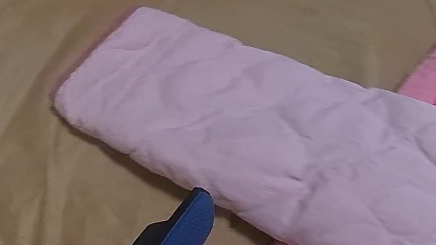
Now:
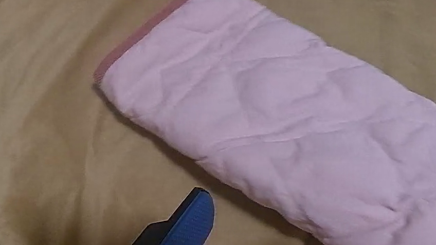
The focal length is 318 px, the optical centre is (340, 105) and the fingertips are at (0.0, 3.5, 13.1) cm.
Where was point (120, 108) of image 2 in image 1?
[70, 120]
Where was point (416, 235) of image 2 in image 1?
[323, 202]
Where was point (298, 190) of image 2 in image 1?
[209, 168]
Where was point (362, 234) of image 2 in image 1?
[271, 204]
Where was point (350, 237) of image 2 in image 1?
[261, 208]
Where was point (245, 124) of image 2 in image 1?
[166, 119]
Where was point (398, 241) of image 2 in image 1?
[305, 208]
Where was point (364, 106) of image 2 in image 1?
[276, 92]
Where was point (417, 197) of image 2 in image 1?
[323, 166]
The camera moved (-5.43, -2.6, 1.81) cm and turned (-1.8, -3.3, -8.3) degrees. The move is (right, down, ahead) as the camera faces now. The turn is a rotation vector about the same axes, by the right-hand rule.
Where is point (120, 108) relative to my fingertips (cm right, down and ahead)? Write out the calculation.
In image 1: (70, 120)
Lens distortion: too large to triangulate
Depth by eye ≈ 17.8 cm
Right of the camera ≈ -14.9 cm
Down from the camera ≈ 0.2 cm
From the fingertips = (right, down, depth) − fingertips = (-14.9, 0.2, 17.8) − (0.0, 3.5, 13.1) = (-14.9, -3.3, 4.7) cm
Is that point where the fingertips would close? no
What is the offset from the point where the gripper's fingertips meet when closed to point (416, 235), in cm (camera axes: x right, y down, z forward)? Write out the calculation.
In image 1: (323, 202)
Lens distortion: too large to triangulate
Depth by eye ≈ 18.1 cm
Right of the camera ≈ 4.7 cm
Down from the camera ≈ 8.1 cm
From the fingertips = (right, down, depth) − fingertips = (4.7, 8.1, 18.1) − (0.0, 3.5, 13.1) = (4.7, 4.6, 5.0) cm
Is that point where the fingertips would close? no
